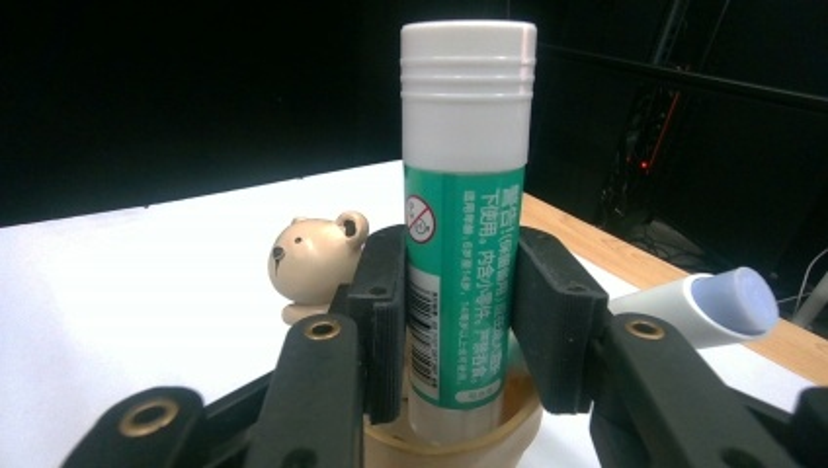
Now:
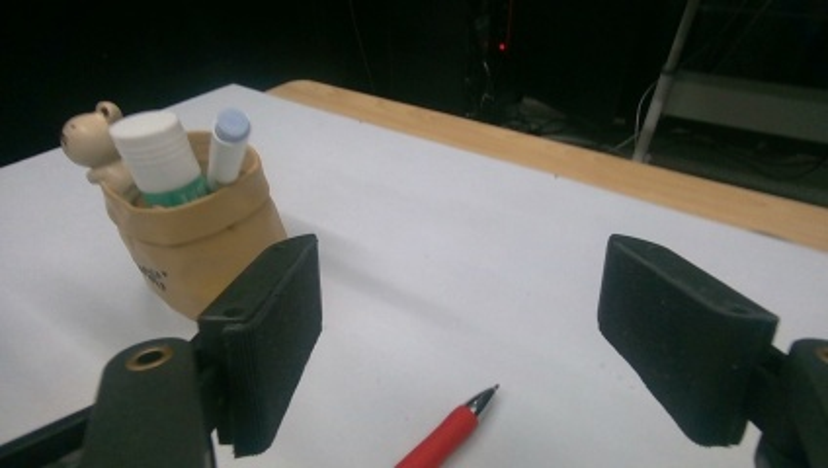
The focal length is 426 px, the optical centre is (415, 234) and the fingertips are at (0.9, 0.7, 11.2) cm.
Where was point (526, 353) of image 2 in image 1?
out of view
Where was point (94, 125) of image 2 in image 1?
[328, 243]
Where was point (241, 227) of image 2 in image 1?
out of view
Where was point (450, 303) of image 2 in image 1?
out of view
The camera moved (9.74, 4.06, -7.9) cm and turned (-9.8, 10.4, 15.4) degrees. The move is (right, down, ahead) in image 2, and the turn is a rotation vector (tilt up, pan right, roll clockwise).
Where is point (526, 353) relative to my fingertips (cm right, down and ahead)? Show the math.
Same point in image 1: out of view, so can't triangulate
Depth by eye ≈ 20.9 cm
Right of the camera = (x - centre x) · depth / focal length = (526 - 415) · 20.9 / 426 = 5.4 cm
Down from the camera = (y - centre y) · depth / focal length = (353 - 234) · 20.9 / 426 = 5.8 cm
Offset = (right, down, depth) - fingertips = (5.4, 5.8, 20.9) - (0.9, 0.7, 11.2) = (4.5, 5.1, 9.7) cm
Would closing now pinch that exact spot? no
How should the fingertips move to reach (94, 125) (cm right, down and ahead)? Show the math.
Same point in image 1: (328, 243)
Lens distortion: small
With the camera's turn undone = (328, 243) rotated by (9.8, -10.4, -15.4) degrees = (239, 204)
Parallax in x = 239 - 94 = 145 px
Pixels from centre = 239 - 415 = -176 px
Depth = (focal length · move right - pixels from centre · move ahead) / parallax = (426 · 9.74 - (-176) · (-7.9)) / 145 = (4149.24 - 1390.4) / 145 = 2758.84 / 145 = 19.0 cm
Right of the camera ≈ -14.5 cm
Down from the camera ≈ -4.9 cm
Offset = (right, down, depth) - fingertips = (-14.5, -4.9, 19.0) - (0.9, 0.7, 11.2) = (-15.4, -5.6, 7.8) cm
Would closing now pinch that exact spot? no
